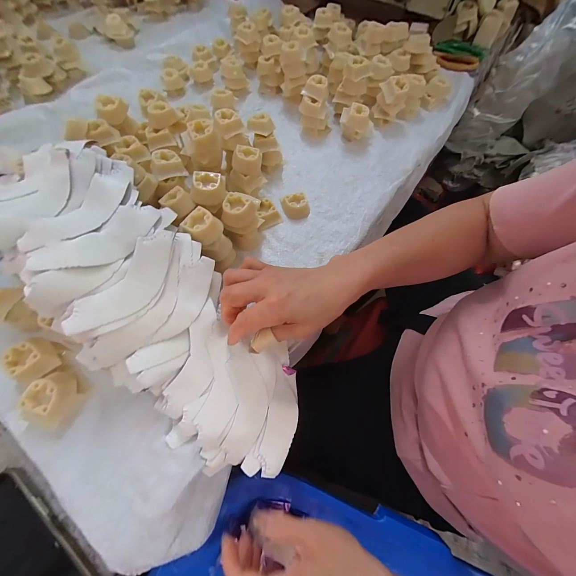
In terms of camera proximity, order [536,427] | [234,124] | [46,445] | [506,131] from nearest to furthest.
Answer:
[536,427] → [46,445] → [234,124] → [506,131]

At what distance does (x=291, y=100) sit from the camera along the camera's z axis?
0.479 meters

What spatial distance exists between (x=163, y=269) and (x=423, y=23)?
2.618ft

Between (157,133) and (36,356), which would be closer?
(36,356)

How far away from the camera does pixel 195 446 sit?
240 mm

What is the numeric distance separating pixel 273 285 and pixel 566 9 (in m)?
1.411

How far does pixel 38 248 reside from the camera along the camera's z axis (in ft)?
0.721

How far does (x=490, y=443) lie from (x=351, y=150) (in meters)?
0.432

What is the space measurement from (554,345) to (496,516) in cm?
17.1

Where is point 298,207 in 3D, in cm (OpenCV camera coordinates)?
(1.5, -11.3, 35.5)

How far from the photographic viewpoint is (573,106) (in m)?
0.984

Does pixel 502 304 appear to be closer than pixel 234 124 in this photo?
Yes

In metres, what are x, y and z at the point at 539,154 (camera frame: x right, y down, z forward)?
(0.979, -0.519, 0.982)

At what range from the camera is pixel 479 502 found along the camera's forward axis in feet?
0.799

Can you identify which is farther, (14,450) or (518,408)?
(14,450)

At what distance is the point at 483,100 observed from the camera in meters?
0.894

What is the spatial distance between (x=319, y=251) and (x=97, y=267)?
24.5cm

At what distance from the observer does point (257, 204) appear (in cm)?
30.8

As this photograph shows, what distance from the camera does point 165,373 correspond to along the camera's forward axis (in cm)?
23.9

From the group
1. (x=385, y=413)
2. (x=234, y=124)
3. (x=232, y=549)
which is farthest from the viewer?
(x=385, y=413)

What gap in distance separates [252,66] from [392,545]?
82.4cm

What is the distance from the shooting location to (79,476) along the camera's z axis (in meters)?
0.234

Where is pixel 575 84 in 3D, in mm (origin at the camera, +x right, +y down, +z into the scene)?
(1097, -775, 960)
